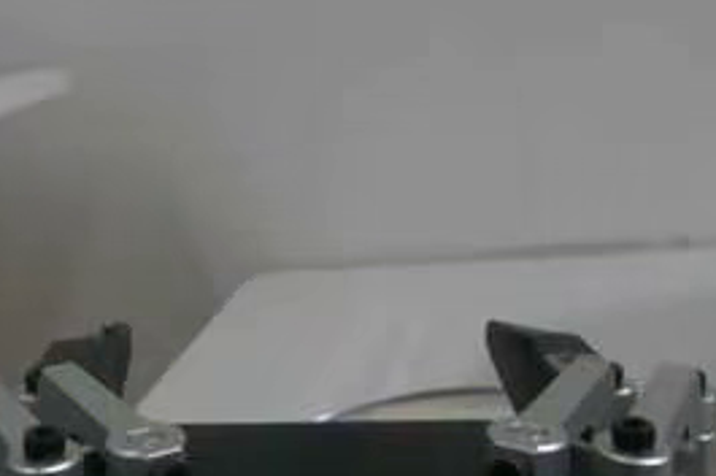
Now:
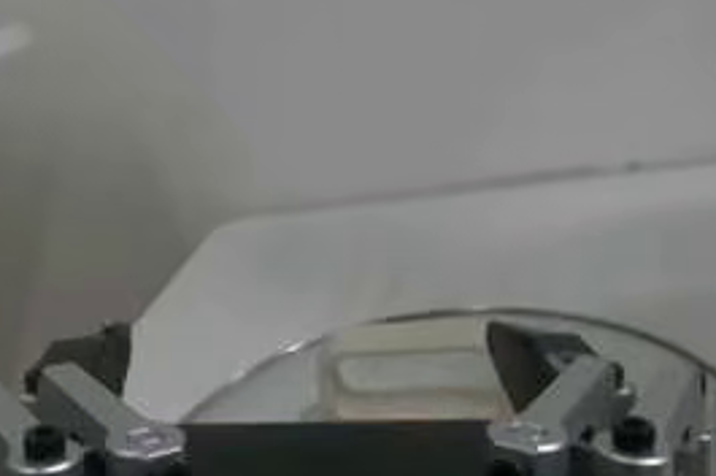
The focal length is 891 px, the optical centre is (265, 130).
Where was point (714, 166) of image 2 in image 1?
out of view
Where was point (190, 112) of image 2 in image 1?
[225, 161]
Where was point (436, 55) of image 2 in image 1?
[478, 117]
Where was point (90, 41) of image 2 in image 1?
[129, 86]
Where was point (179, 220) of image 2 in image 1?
[209, 270]
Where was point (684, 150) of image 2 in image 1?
out of view
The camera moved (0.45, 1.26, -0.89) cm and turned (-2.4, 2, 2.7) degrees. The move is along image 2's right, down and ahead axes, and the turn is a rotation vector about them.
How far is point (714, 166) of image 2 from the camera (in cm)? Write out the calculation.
In image 1: out of view, so can't triangulate
Depth ≈ 66.3 cm
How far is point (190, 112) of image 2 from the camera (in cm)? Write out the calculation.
In image 1: (225, 161)
Lens distortion: small
With the camera's turn undone = (225, 161) rotated by (2.4, -2, -2.7) degrees = (194, 126)
Parallax in y = 126 - 112 = 14 px
Pixels from centre = 126 - 130 = -4 px
Depth = (focal length × move down - pixels from centre × move ahead) / parallax = (891 × 1.26 - (-4) × (-0.89)) / 14 = (1122.66 - 3.56) / 14 = 1119.1 / 14 = 79.9 cm
